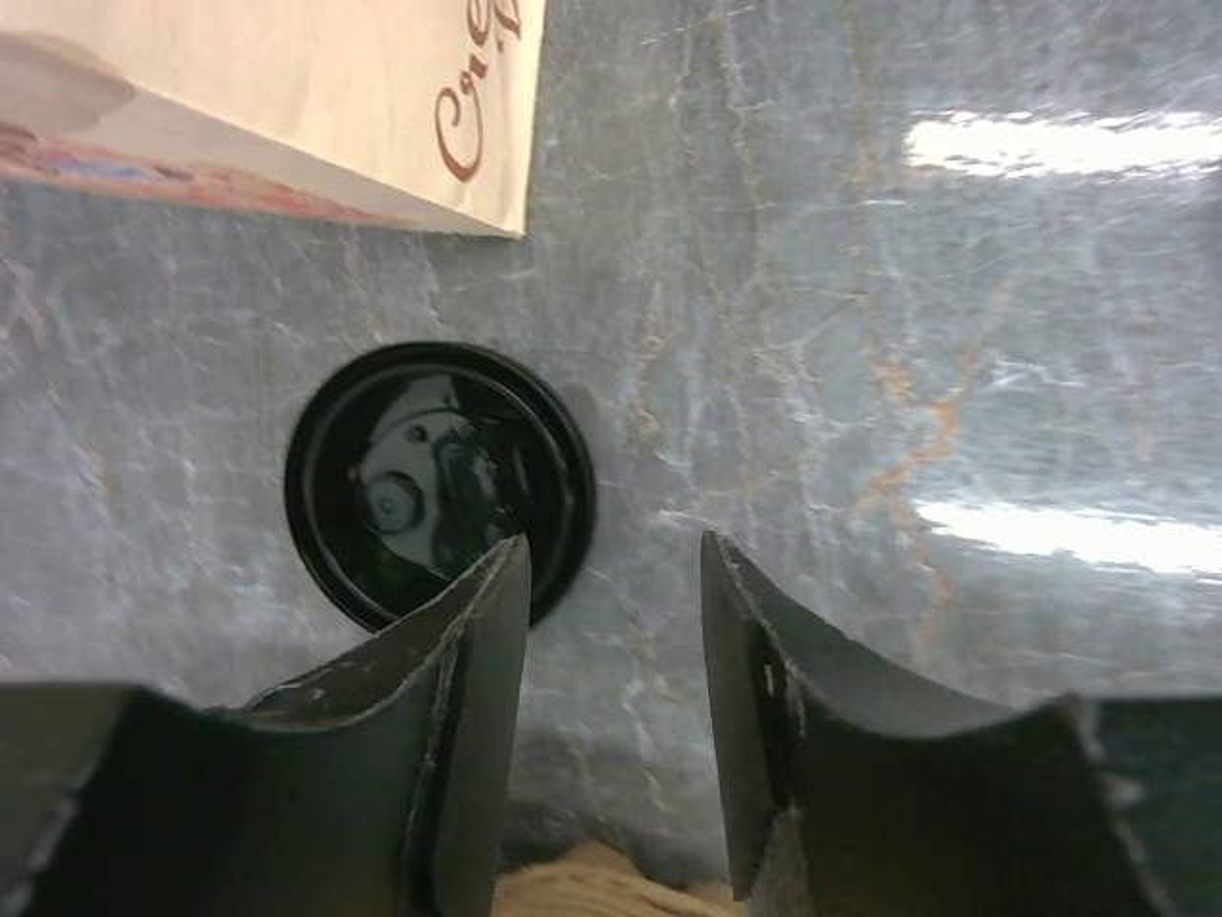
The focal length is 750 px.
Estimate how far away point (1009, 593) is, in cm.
21.3
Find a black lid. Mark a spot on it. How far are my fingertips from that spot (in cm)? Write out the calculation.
Where the fingertips would meet: at (613, 555), depth: about 14.9 cm
Black lid: at (434, 449), depth: about 21.9 cm
Ahead = object depth - fingertip depth = 21.9 - 14.9 = 7.0 cm
Right of the fingertips: about -5.3 cm
Down from the fingertips: about -2.2 cm
Straight-line distance = sqrt(ahead^2 + right^2 + down^2) = sqrt(7.0^2 + (-5.3)^2 + (-2.2)^2) = 9.1 cm
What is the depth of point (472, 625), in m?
0.098
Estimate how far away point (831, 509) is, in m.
0.218
